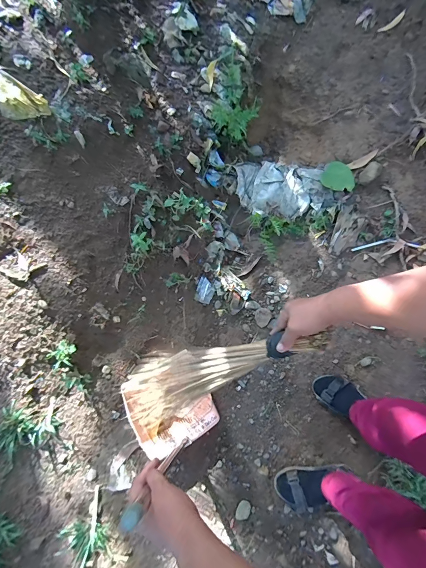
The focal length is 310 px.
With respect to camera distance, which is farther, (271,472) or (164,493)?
(271,472)

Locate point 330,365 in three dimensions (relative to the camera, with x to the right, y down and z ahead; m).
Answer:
(0.406, 0.279, 1.078)

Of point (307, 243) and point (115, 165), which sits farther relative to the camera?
point (307, 243)

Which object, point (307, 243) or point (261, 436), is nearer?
point (261, 436)

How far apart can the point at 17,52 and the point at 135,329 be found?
1.036 m

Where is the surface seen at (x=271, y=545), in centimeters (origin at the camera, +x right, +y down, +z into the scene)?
(18.0, 79.8, 97.6)

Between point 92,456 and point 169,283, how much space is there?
2.033ft

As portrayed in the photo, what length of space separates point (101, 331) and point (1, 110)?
792 millimetres

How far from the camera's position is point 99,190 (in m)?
1.057

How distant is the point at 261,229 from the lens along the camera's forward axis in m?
1.228

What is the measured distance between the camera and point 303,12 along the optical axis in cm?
129.8

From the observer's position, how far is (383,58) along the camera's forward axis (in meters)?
1.256

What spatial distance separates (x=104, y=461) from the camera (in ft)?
3.411

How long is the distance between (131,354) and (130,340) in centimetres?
4.8

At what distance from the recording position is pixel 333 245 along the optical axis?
1182 mm

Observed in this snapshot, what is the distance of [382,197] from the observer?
3.871 feet

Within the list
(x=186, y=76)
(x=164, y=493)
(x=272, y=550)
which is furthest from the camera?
(x=186, y=76)

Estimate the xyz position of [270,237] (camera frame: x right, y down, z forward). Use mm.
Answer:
(224, -183, 1210)

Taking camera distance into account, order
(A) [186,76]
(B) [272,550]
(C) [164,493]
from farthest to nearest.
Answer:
(A) [186,76], (B) [272,550], (C) [164,493]

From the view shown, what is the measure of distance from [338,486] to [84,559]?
2.572 feet

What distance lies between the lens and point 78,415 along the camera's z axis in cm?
104.5

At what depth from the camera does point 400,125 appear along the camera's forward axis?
118.8 cm

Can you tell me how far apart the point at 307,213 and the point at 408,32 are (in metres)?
0.884
